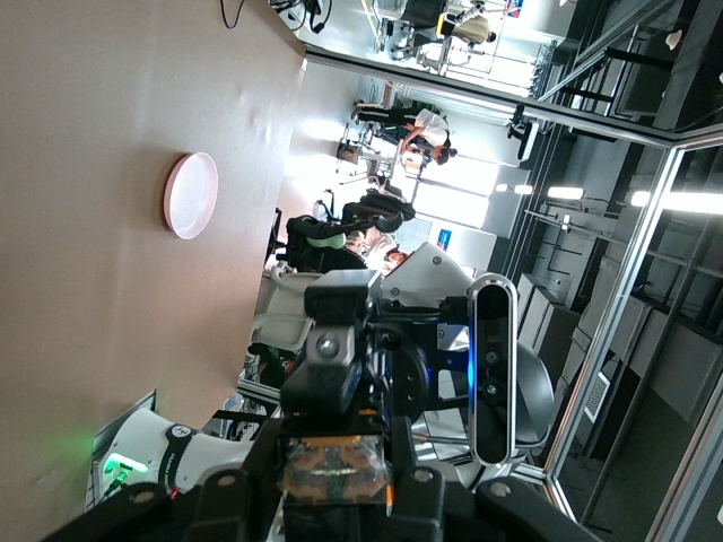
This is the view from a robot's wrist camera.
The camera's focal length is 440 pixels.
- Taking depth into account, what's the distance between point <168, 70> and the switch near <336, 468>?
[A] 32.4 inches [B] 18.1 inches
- A
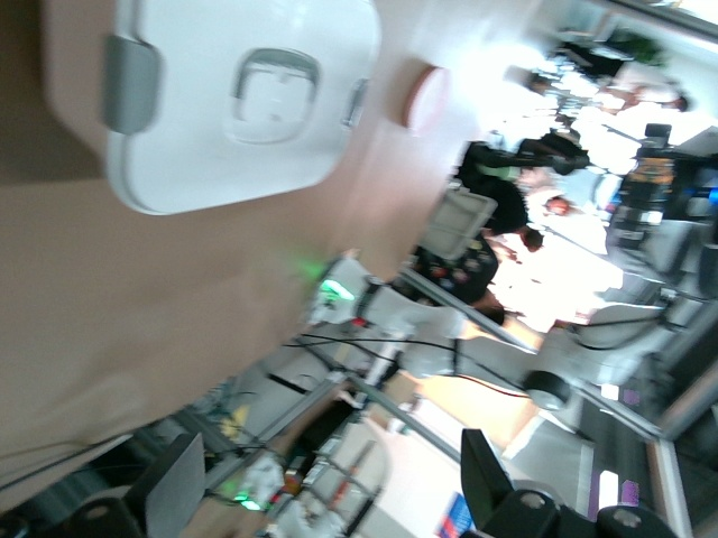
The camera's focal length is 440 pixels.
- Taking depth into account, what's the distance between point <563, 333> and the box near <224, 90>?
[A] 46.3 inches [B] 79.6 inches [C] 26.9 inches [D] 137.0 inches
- C
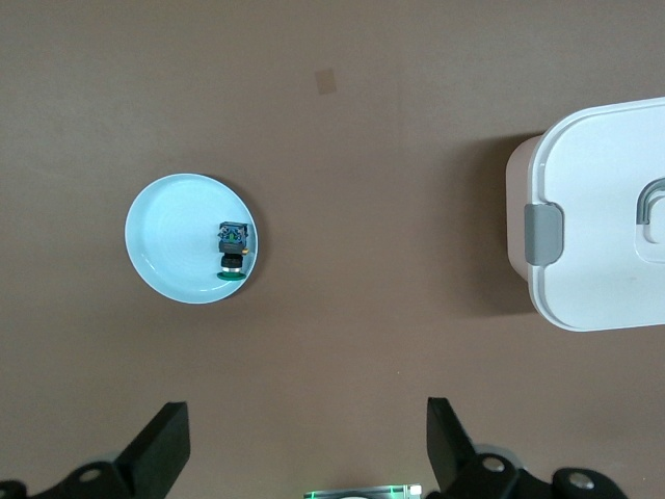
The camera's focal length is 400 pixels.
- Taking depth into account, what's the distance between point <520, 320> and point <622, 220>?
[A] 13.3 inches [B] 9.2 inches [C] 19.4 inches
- B
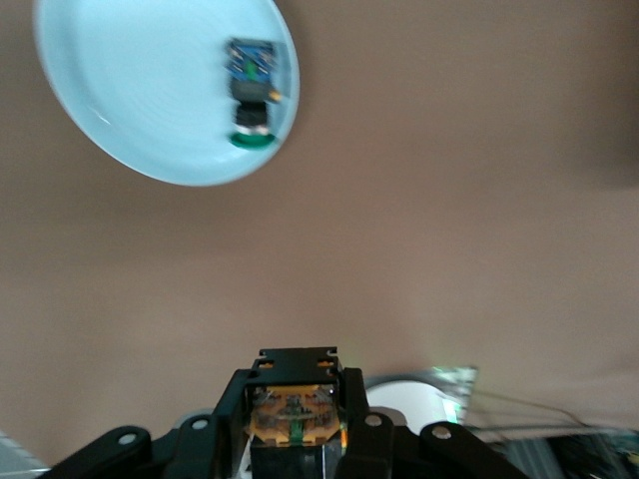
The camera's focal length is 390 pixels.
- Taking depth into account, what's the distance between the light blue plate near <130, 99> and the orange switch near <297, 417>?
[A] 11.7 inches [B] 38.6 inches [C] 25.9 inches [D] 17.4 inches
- A
